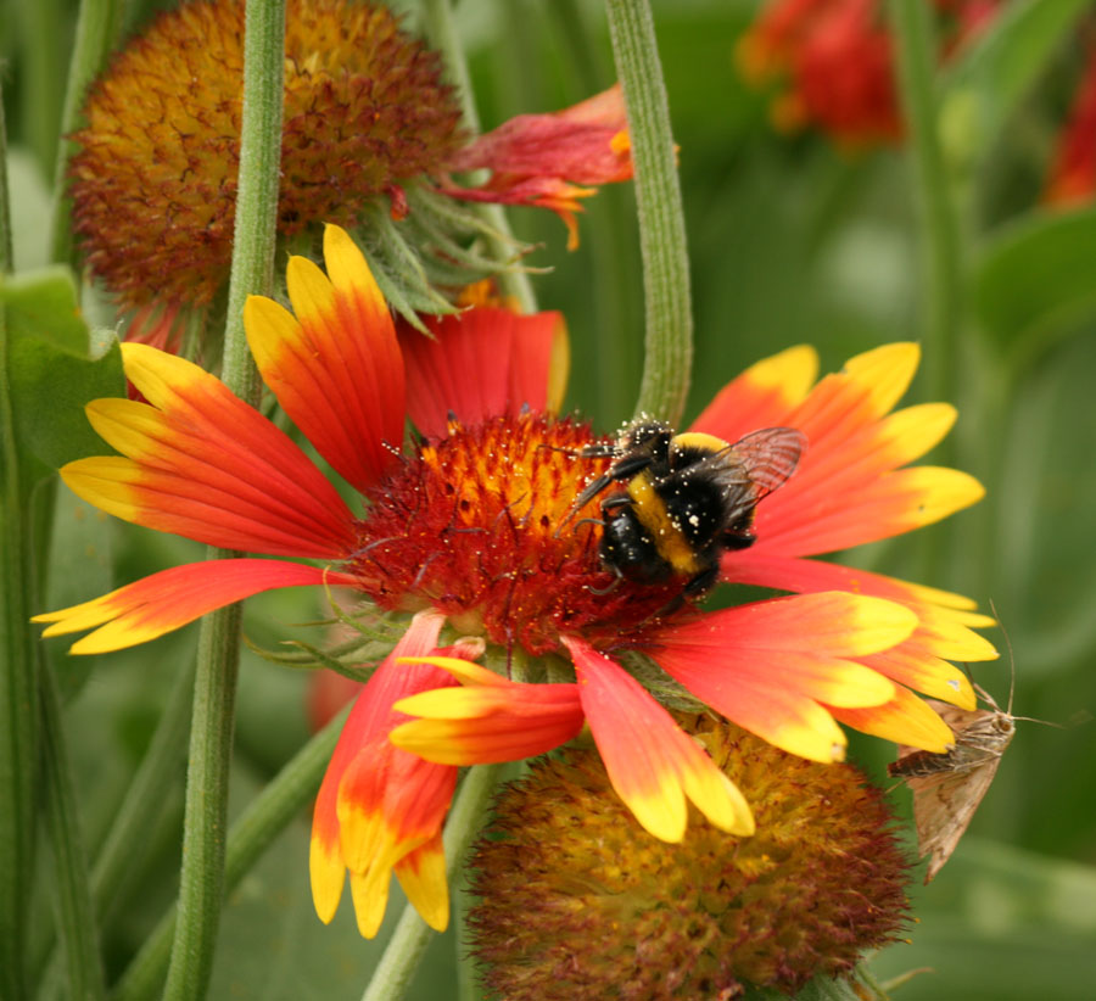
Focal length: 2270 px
(1) How much jaw opening does the orange flower disc florets located at 501,538 require? Answer in a sentence.
Solution: The span of the orange flower disc florets located at 501,538 from edge to edge is 1.0 inches.
(2) What's the depth of the insect on flower located at 683,498 in this frame? Answer in a sentence.
Solution: The camera is separated from the insect on flower located at 683,498 by 6.9 inches.
(3) What is the direct line distance between the brown moth located at 952,776 and the orange flower disc florets located at 501,538? Answer in a sentence.
Solution: The actual distance between the brown moth located at 952,776 and the orange flower disc florets located at 501,538 is close to 1.5 inches.
(4) Estimate the distance from the camera to the drooping petal located at 380,794. Answer in a sentence.
Solution: The distance between the lens and the drooping petal located at 380,794 is 6.0 inches.
(5) What is the maximum extent of the brown moth? Answer in a sentence.
Solution: Tip to tip, the brown moth measures about 0.6 inches.
